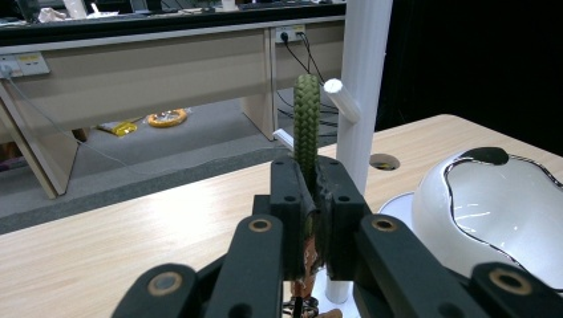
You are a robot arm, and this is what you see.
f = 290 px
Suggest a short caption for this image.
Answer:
Robot gripper at a white stand
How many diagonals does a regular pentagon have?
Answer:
A regular pentagon has five diagonals.
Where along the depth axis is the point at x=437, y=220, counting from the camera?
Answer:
Approximately 226 millimetres.
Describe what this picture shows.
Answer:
A black gripper holds a green braided item beside a white post on a light wooden table, with a shiny white object on the right and another desk behind.
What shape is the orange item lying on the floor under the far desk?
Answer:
It is round, like a ring or disc.
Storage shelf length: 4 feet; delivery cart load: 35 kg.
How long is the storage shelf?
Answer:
The storage shelf is 4 feet long.
